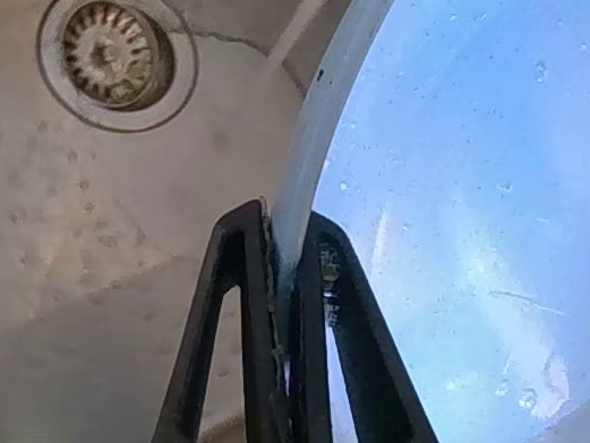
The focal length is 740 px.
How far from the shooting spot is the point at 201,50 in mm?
544

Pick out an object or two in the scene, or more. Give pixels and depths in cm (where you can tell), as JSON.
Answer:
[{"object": "plate", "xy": [559, 184]}, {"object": "strainer drain", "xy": [117, 53], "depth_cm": 51.0}]

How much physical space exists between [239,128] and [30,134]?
0.155 meters

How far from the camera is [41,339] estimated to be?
17.88 inches

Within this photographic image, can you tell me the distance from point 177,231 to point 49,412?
151 mm

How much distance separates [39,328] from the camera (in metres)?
0.455

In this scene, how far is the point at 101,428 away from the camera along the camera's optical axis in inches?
17.99

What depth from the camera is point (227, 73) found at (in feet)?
1.810

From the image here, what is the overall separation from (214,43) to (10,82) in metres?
0.155

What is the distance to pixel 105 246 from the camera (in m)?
0.484

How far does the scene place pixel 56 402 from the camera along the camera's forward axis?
44.8 centimetres

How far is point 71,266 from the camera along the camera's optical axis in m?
0.470

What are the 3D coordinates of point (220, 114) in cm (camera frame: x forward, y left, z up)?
(54.3, 5.7, 7.8)

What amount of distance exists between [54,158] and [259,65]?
0.581 ft

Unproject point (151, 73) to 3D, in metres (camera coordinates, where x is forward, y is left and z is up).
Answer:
(0.521, 0.104, 0.106)
